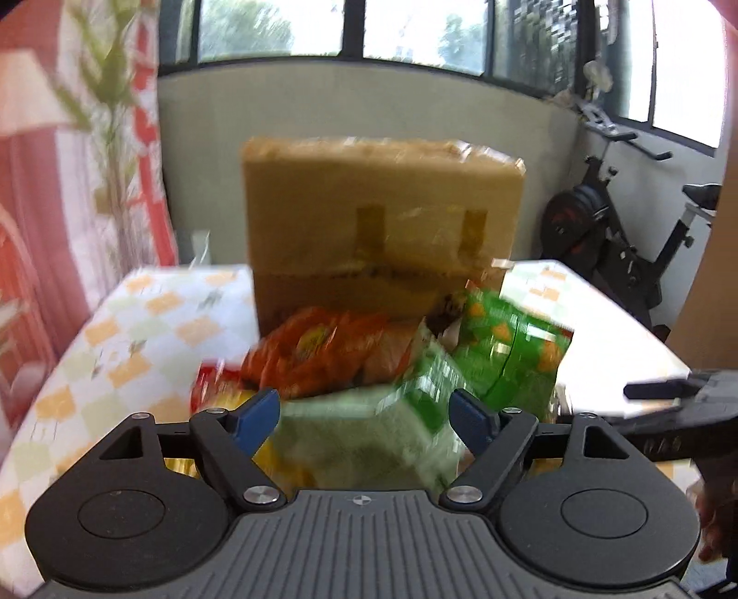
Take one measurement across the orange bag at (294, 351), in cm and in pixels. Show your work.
True size ≈ 8.9 cm
Edge pixels: (254, 347), (365, 360)
Apparent size = √((365 − 254)² + (360 − 347)²) = 112 px
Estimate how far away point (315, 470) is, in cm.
17.6
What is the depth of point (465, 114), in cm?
138.5
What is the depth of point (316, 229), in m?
0.30
